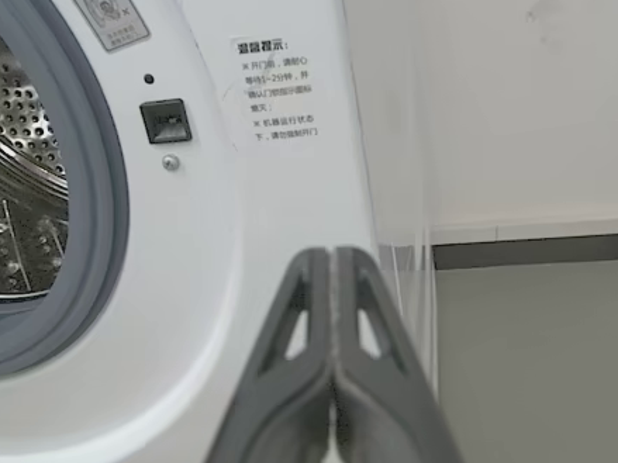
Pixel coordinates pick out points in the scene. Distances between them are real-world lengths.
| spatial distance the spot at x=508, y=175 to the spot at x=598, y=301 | 21.0 cm |
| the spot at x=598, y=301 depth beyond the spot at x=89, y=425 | 44.5 cm |
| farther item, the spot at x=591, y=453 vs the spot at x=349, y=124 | The spot at x=591, y=453 |
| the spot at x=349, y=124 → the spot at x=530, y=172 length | 70.5 cm |
